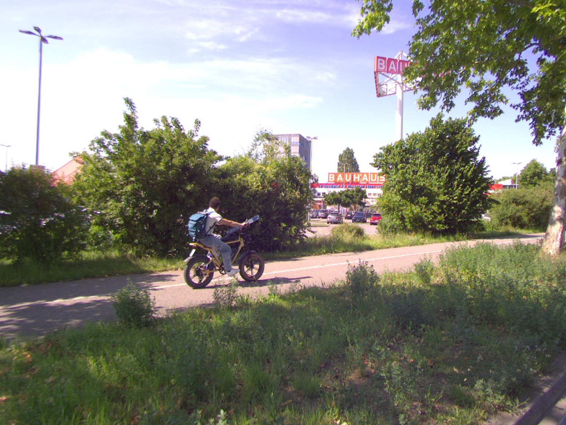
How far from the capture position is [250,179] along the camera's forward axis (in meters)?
11.6

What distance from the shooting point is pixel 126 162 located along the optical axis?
9.07 m

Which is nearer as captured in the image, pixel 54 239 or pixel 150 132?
pixel 54 239

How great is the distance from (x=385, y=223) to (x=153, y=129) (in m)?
11.3

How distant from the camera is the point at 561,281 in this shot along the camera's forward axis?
614 centimetres

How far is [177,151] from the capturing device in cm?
989

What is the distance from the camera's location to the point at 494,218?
25.3 m

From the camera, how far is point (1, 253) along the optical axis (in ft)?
27.4

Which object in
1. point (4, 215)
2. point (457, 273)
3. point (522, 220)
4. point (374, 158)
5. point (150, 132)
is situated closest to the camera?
point (457, 273)

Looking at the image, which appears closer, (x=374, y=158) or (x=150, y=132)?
(x=150, y=132)

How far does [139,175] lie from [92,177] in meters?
1.72

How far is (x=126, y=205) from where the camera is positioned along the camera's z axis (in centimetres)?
957

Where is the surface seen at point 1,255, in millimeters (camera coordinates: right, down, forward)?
(-6119, 897, 8299)

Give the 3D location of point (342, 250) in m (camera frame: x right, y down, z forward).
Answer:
(2.10, 1.29, 12.72)

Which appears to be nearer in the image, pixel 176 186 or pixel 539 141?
pixel 176 186

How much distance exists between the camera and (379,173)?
21.3 m

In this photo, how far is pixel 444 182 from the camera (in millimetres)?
18734

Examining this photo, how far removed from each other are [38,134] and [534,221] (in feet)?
113

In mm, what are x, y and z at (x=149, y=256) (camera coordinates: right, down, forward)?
(-3367, 1065, 9431)

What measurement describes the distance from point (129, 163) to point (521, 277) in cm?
879

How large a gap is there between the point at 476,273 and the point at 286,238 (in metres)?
6.22

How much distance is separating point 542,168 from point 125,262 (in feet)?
204

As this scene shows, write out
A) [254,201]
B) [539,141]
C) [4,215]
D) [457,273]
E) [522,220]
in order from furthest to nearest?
1. [522,220]
2. [539,141]
3. [254,201]
4. [4,215]
5. [457,273]
